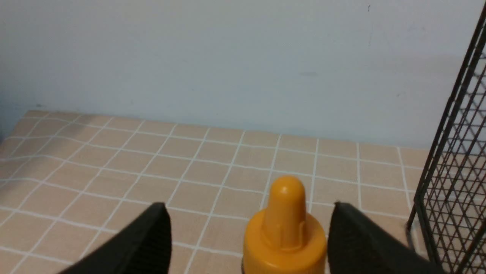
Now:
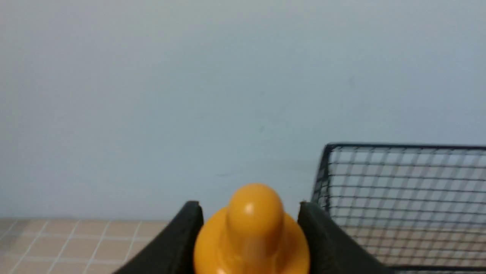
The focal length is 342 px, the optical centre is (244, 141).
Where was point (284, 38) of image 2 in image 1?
out of view
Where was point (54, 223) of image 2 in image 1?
[120, 119]
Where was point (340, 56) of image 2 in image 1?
out of view
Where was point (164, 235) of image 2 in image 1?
on the gripper
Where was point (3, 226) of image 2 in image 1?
[69, 117]
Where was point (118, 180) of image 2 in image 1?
[190, 70]
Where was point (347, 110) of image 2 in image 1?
out of view
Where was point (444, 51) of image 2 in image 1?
out of view
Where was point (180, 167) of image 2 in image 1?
[262, 55]
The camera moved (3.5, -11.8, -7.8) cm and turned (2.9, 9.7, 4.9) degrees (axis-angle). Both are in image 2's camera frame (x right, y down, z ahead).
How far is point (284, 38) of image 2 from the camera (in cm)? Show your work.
Same point in image 1: out of view, so can't triangulate
Depth by eye ≈ 37.7 cm
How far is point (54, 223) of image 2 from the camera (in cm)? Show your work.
Same point in image 1: (120, 119)
Lens distortion: small
Corrected for the turn = (120, 119) rotated by (-2.9, -9.7, -4.9) degrees = (49, 149)
Disparity in y = 149 - 223 = -74 px
Pixels from centre = 149 - 141 = 8 px
Depth = (focal length · move down - pixels from centre · move ahead) / disparity = (342 · (-11.8) - 8 · (-7.8)) / (-74) = (-4035.6 - (-62.4)) / (-74) = -3973.2 / (-74) = 53.7 cm
